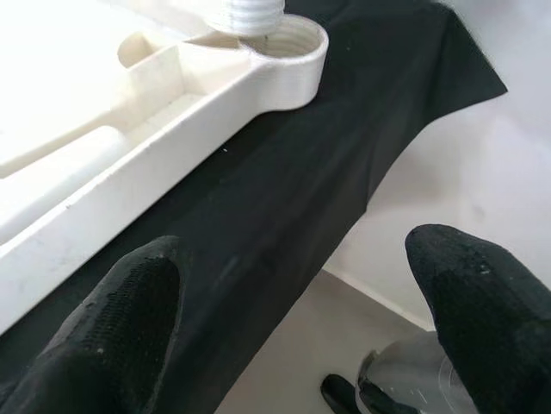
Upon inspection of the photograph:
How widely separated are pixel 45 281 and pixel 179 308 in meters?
0.09

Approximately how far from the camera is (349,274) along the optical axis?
0.90 meters

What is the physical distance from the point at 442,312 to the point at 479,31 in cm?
42.0

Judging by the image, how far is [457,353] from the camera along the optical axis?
0.08m

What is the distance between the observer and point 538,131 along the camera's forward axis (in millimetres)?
429

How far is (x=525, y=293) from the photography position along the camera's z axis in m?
0.07

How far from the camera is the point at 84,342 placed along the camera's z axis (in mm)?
60

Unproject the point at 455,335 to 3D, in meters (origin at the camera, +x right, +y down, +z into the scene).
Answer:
(0.041, 0.029, 0.079)

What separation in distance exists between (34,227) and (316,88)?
187mm

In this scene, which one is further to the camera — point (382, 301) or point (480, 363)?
point (382, 301)

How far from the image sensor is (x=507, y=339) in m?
0.06

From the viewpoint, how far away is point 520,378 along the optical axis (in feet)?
0.20

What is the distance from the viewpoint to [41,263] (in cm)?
14.3

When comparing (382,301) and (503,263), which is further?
(382,301)

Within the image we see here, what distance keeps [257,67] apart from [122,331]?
0.18 metres

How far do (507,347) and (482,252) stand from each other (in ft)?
0.07

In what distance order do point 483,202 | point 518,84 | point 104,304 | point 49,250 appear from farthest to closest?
point 483,202
point 518,84
point 49,250
point 104,304

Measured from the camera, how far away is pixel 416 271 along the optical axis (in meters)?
0.10

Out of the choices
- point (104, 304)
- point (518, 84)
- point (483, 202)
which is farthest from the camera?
point (483, 202)

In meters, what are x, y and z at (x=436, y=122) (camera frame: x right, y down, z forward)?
(0.230, -0.123, 0.503)

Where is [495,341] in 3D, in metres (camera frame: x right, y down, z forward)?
(0.042, 0.026, 0.067)

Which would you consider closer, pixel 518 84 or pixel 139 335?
pixel 139 335

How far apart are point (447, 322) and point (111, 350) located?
0.07 meters
